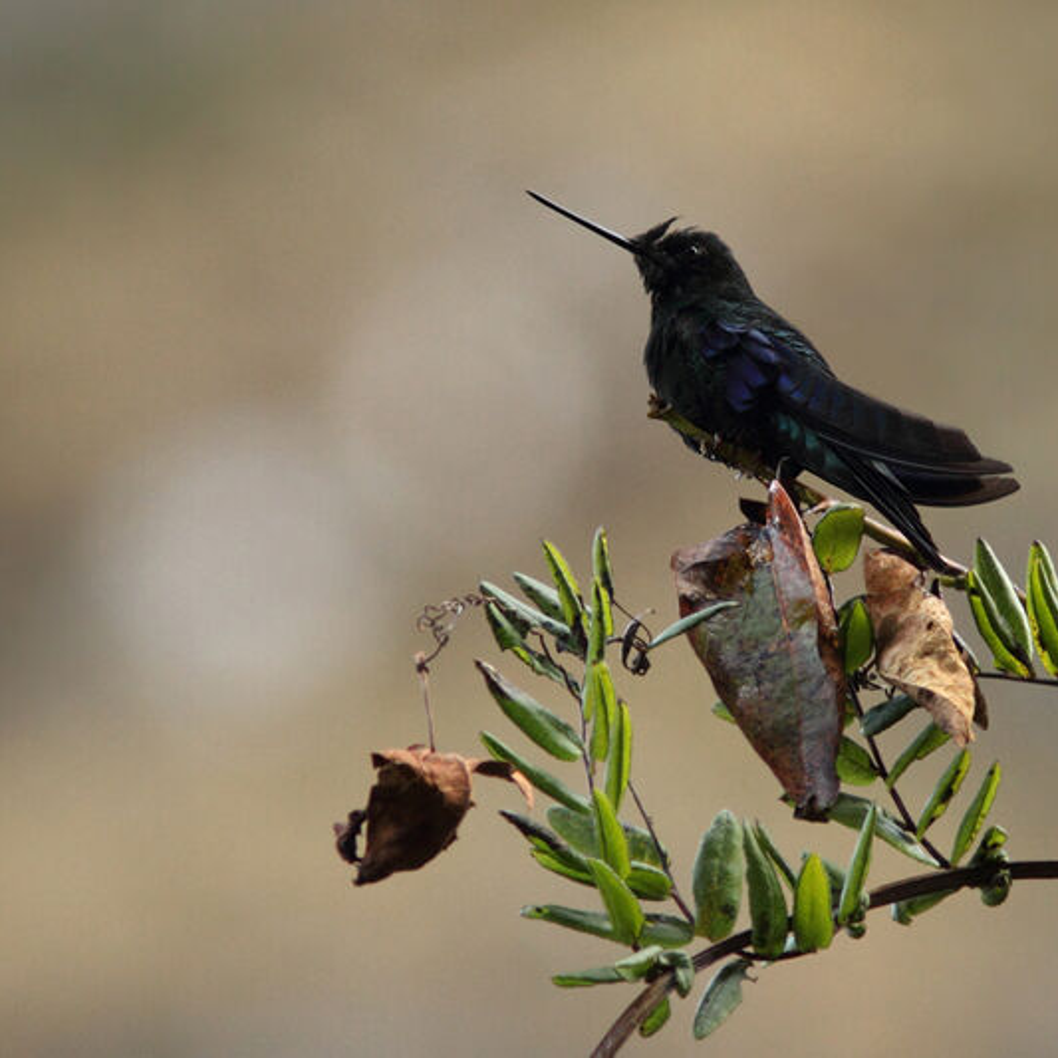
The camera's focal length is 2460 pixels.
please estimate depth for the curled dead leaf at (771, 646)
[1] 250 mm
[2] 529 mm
2
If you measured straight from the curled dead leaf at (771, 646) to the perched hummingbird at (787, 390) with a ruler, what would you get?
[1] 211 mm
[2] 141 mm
1
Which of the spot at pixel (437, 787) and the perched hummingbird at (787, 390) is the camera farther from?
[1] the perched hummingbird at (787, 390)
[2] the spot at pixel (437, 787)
1
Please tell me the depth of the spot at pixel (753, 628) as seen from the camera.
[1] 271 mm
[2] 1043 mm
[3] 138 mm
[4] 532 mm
4
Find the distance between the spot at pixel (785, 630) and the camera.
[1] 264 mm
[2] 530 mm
2
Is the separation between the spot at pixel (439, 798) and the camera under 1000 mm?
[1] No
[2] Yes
2
